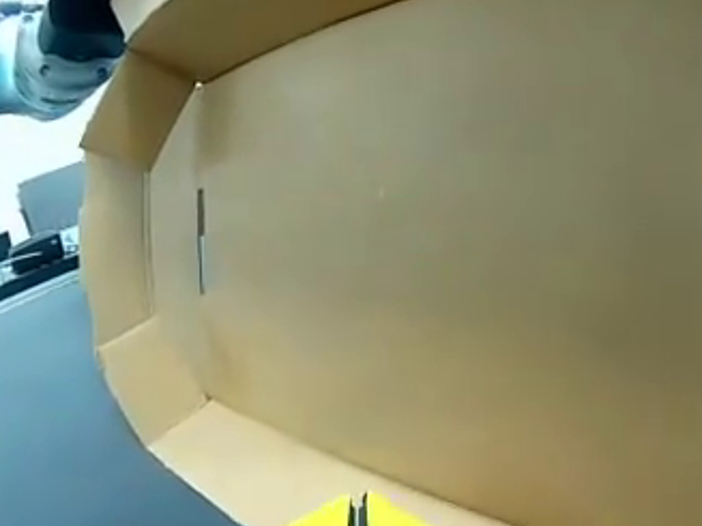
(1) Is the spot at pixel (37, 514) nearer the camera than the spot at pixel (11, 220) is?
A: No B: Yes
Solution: B: Yes
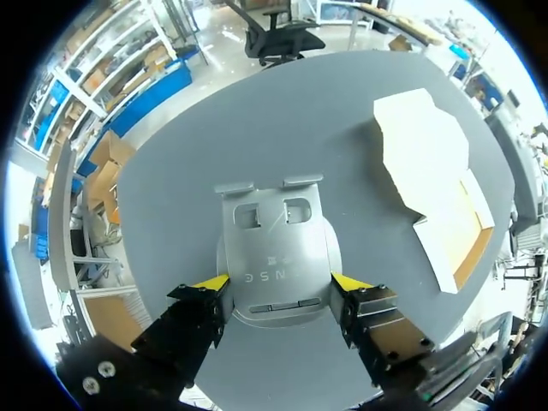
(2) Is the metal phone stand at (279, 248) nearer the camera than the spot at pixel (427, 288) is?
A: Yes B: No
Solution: A: Yes
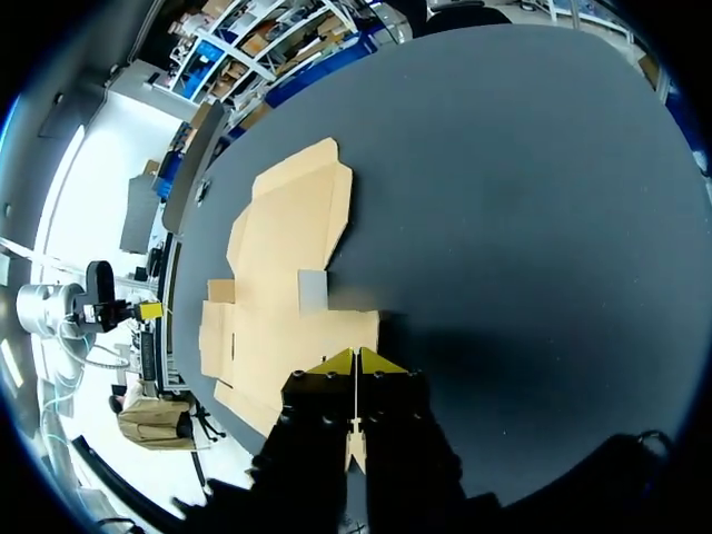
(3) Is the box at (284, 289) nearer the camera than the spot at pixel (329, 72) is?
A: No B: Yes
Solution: B: Yes
